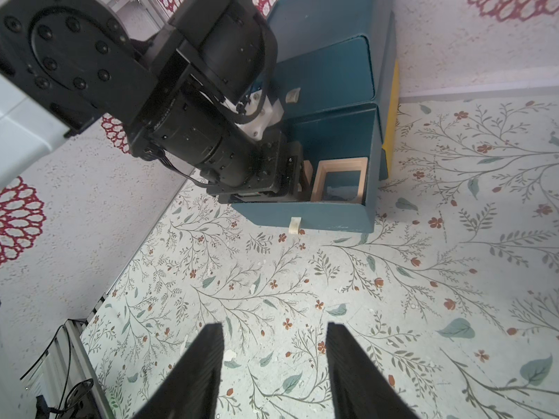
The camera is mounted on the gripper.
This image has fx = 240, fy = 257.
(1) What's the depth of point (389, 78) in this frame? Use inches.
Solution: Looks like 13.8 in.
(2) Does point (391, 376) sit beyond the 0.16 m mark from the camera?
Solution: Yes
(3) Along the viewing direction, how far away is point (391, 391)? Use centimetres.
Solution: Looks like 6.5 cm.
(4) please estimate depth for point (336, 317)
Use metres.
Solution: Looks like 0.325 m.
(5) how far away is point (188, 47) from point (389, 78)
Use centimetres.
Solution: They're about 30.3 cm apart.
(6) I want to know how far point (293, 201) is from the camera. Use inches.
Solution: Approximately 10.5 in.
